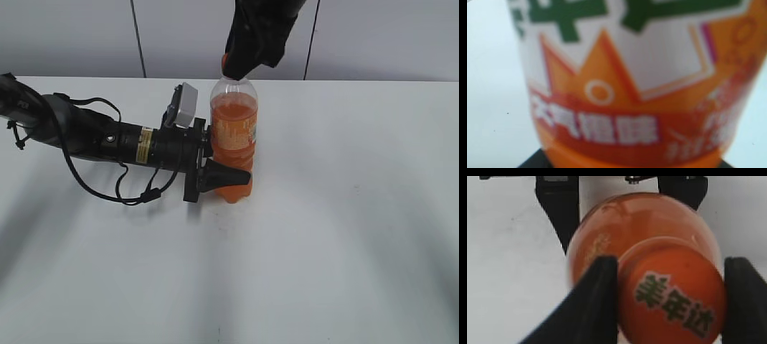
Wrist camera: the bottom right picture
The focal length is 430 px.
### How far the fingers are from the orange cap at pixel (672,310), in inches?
0.5 inches.

